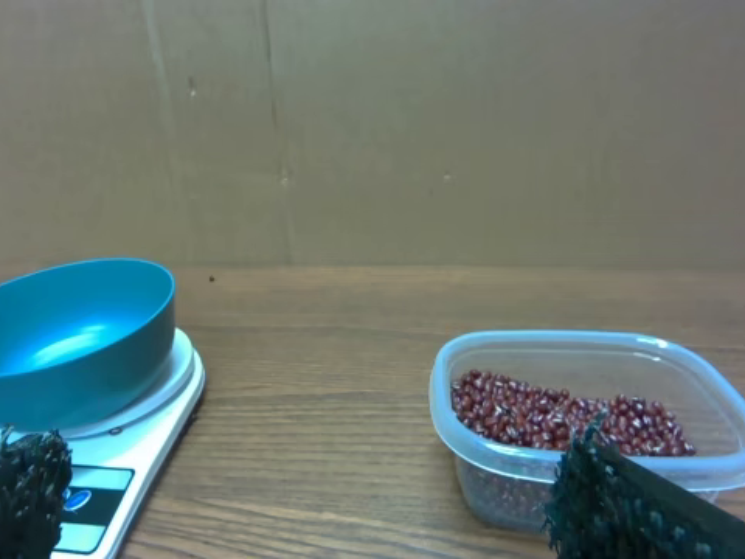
<question>With 10 cm more along my pointing direction, would I still be short of the light blue bowl at x=47, y=351?</question>
<answer>yes</answer>
<question>Would the hand remain short of the white scale at x=123, y=447 following a 11 cm forward move along its axis?</question>
<answer>yes</answer>
<question>What's the horizontal offset of the white scale at x=123, y=447 from the tool tip in this view? Roughly is fine. Reply in plain English.</question>
<answer>For the white scale at x=123, y=447: 13 cm to the left.</answer>
